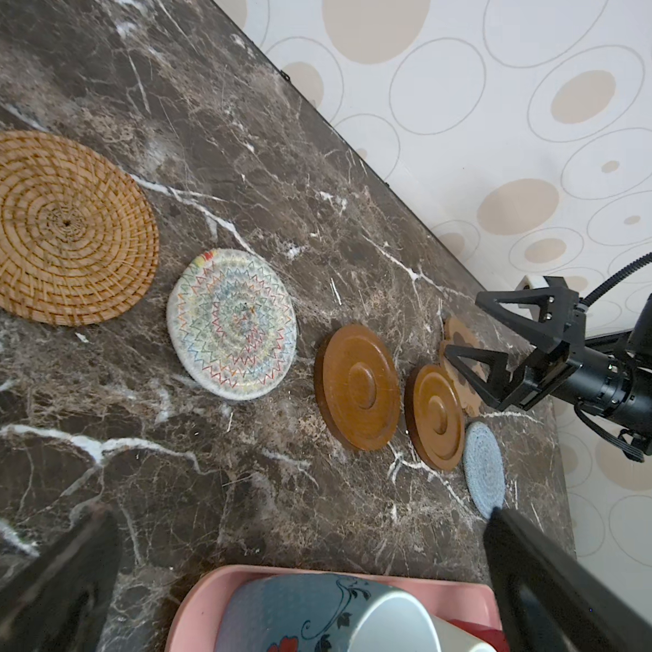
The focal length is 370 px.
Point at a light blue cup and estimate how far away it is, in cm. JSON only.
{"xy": [291, 611], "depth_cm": 17.6}
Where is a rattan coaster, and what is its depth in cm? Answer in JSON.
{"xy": [44, 227], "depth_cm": 20.2}
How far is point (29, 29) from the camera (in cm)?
22.7
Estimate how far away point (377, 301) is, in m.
0.411
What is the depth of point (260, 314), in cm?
28.6
